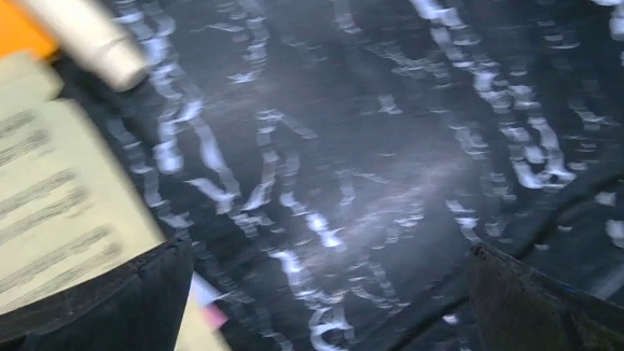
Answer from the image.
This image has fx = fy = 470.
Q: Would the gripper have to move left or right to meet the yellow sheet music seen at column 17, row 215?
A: Left.
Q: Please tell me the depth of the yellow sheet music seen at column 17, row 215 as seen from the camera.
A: Around 28.8 centimetres.
